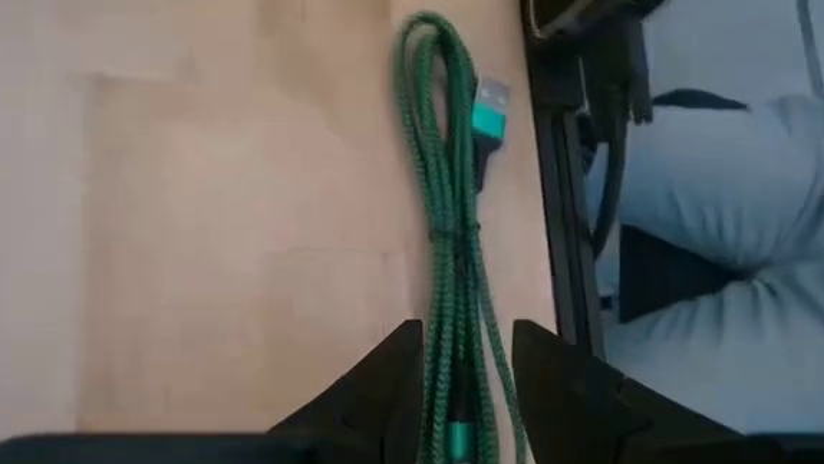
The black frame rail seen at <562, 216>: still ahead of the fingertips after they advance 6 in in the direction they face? No.
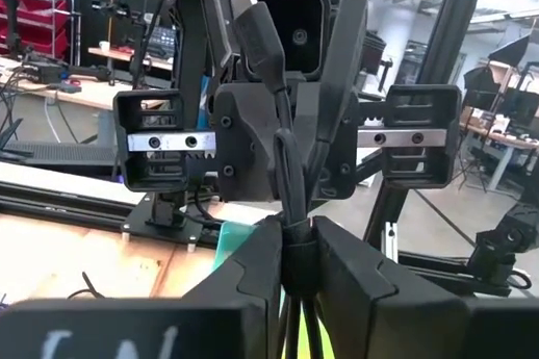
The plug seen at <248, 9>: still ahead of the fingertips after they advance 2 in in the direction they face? No.
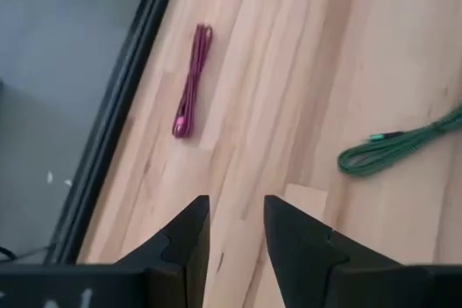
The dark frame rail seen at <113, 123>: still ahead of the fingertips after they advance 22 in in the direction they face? No.
